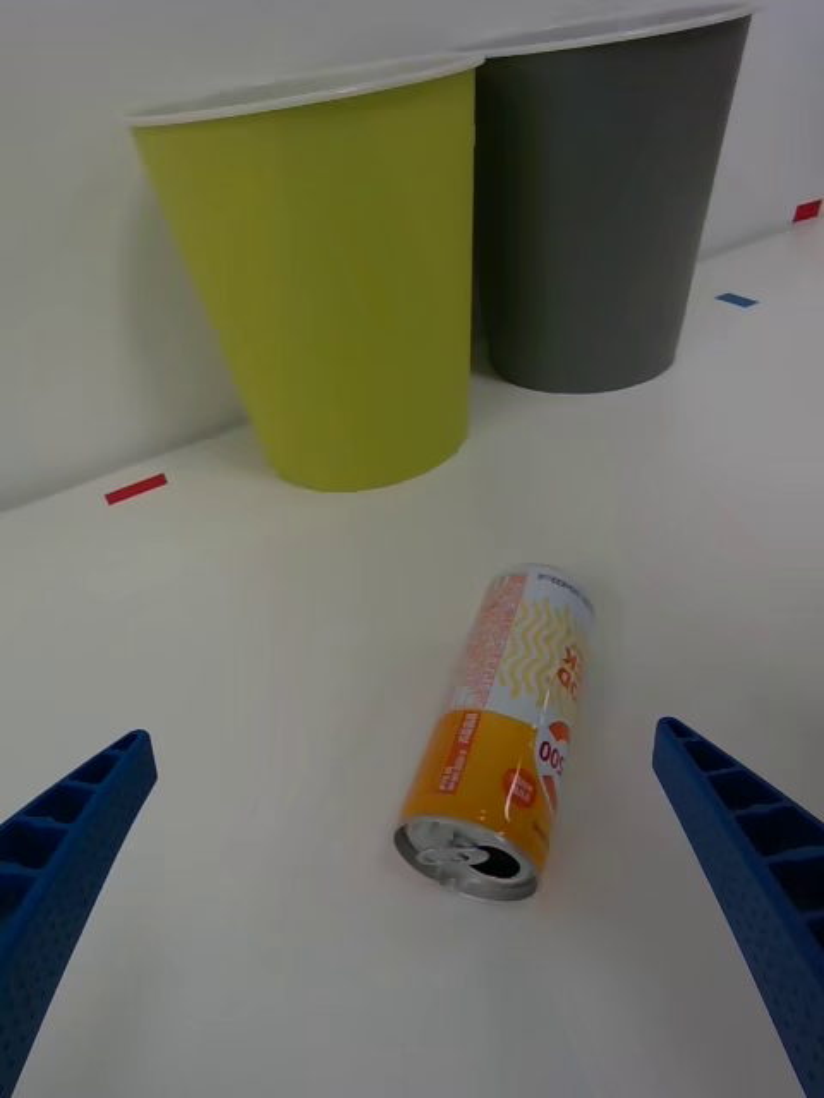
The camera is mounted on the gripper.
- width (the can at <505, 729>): 46 millimeters.
